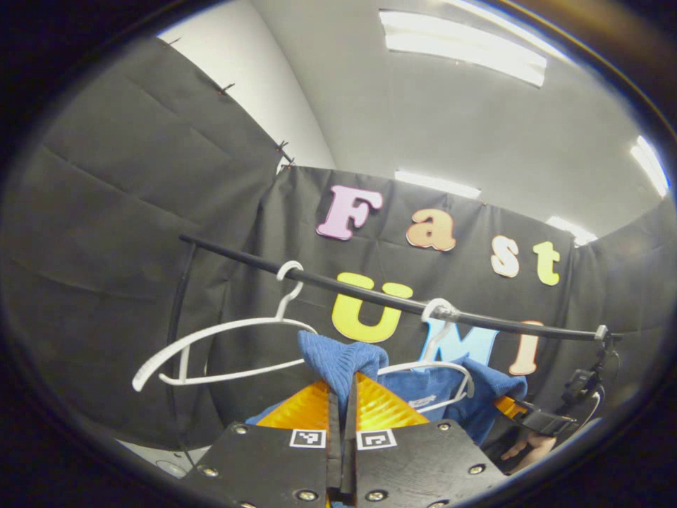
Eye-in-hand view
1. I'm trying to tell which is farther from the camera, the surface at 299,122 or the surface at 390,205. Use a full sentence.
Comparing the surface at 390,205 and the surface at 299,122, the more distant object is the surface at 299,122.
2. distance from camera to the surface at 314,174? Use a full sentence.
The camera's distance to the surface at 314,174 comes out to 45.2 inches.
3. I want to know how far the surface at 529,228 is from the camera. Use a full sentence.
The estimated depth of the surface at 529,228 from the camera is 35.7 inches.
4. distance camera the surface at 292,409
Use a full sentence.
From the lens, the surface at 292,409 is about 3.2 inches away.
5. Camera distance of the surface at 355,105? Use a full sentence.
The camera is separated from the surface at 355,105 by 66.0 inches.
